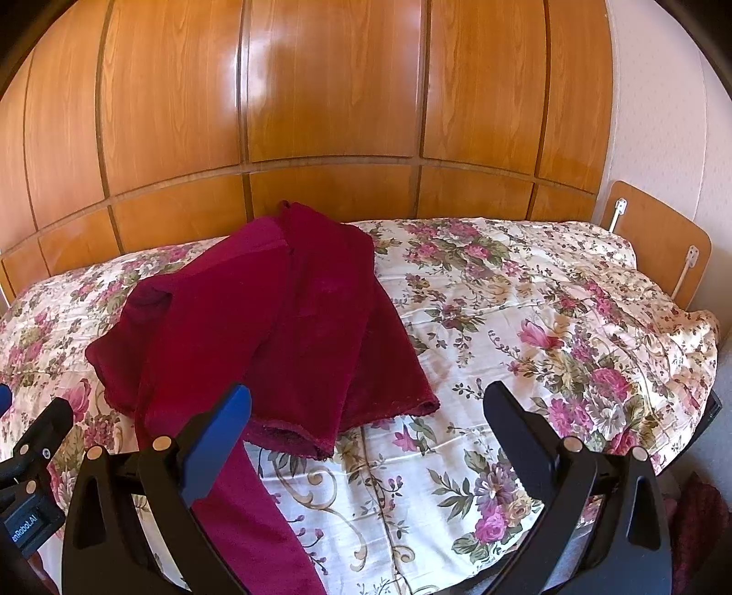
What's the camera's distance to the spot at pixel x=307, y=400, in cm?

22.3

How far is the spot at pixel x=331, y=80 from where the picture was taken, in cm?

45.9

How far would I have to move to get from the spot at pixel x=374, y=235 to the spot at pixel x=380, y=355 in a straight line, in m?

0.321

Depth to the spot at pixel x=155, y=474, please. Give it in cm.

5.1

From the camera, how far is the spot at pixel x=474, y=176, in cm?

65.8

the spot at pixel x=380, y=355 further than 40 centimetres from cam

no

